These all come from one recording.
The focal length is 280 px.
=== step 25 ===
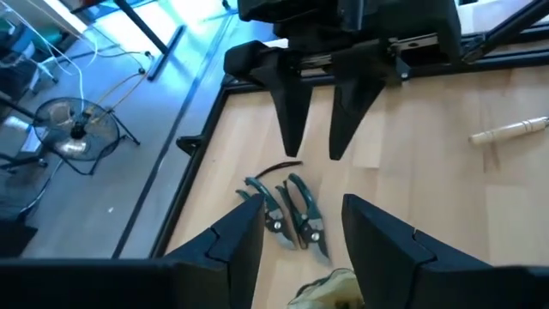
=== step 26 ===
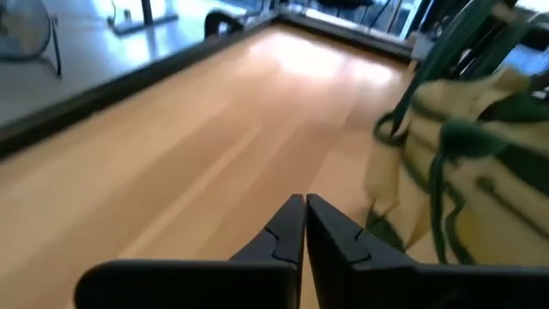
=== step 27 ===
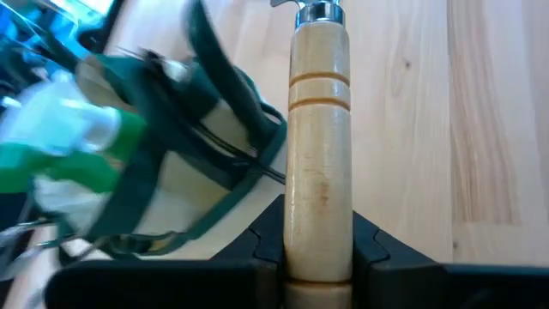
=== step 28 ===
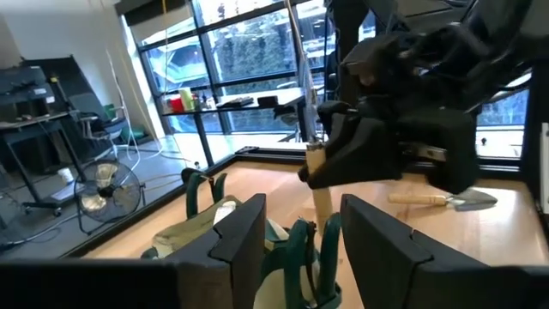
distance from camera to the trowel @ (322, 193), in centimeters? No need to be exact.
26
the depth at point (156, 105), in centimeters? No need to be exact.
515
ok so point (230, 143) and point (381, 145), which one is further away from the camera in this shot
point (230, 143)
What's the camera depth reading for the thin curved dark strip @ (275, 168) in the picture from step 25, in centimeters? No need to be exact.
54
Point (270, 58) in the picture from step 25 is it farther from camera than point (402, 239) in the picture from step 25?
Yes
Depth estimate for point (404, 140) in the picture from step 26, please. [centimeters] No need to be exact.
19
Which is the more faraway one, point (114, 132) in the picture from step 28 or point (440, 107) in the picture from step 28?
point (114, 132) in the picture from step 28
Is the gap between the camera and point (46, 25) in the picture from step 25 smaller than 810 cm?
Yes
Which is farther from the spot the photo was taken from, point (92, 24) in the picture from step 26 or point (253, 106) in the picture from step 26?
point (92, 24) in the picture from step 26
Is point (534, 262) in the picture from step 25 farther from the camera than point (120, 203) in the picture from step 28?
No
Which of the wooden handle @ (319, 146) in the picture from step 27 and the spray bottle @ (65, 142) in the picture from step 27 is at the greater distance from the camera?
spray bottle
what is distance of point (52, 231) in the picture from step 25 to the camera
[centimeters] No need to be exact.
216
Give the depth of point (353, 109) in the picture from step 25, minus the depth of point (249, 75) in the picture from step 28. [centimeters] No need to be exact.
-393
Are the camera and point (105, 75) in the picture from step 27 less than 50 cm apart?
Yes
